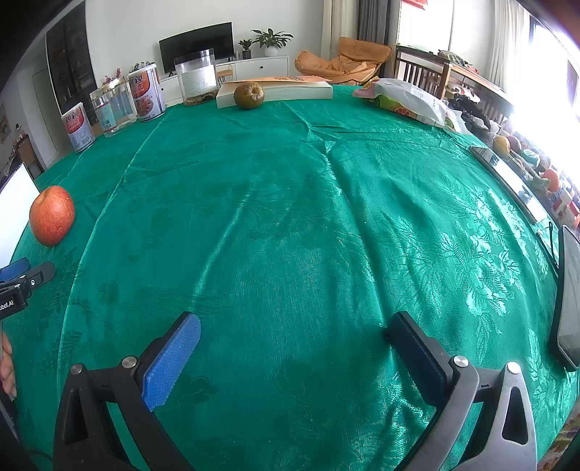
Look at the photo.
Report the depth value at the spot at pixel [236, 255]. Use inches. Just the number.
5.5
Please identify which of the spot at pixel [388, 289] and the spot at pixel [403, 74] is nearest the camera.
spot at pixel [388, 289]
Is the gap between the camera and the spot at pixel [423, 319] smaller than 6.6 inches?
Yes
